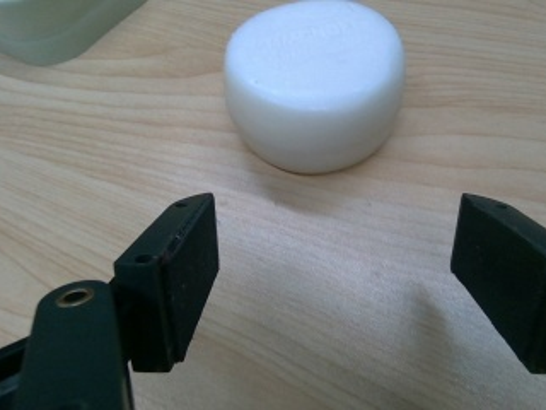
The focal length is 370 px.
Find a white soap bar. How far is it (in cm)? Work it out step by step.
Pixel: (314, 55)
Opposite edges: (226, 87), (401, 87)
Size in the image = 401 - 226 = 175 px
Physical size ~ 5.9 cm
Distance = focal length * physical size / size in the image = 370 * 5.9 / 175 = 12.5 cm
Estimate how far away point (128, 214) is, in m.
0.138
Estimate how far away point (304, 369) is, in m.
0.108
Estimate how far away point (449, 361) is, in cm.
10.7
